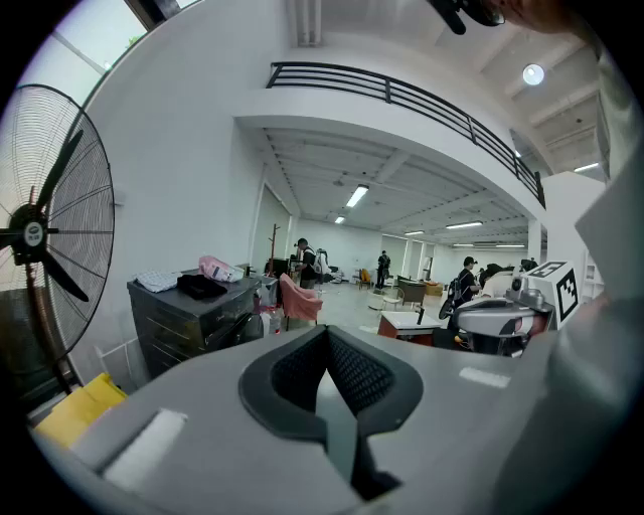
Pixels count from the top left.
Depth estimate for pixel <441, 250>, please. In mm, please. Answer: 4531
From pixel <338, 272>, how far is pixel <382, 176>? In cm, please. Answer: 346.8
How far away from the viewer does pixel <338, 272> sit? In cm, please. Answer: 510.4
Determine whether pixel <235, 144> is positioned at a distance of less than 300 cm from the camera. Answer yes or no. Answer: Yes
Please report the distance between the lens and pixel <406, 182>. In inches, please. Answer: 97.3
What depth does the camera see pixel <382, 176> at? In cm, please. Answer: 225.7
